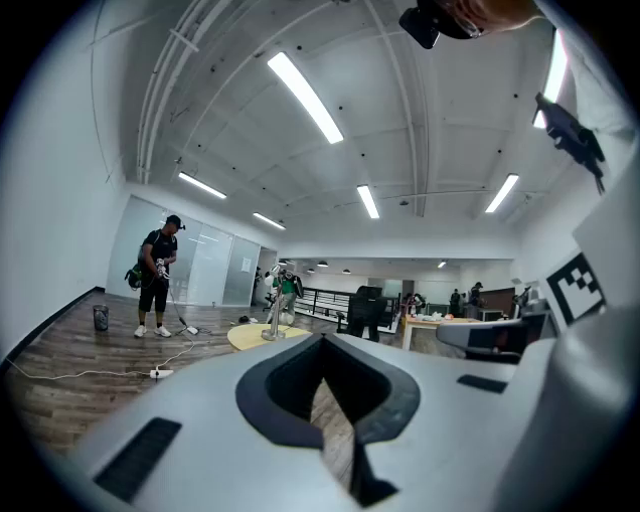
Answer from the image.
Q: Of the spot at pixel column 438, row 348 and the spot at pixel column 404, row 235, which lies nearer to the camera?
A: The spot at pixel column 438, row 348
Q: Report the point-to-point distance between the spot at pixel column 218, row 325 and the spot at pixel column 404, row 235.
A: About 5.11 meters
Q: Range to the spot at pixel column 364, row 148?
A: About 2.53 meters
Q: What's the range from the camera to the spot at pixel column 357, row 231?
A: About 4.81 meters
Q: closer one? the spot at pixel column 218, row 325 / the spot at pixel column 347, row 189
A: The spot at pixel column 218, row 325
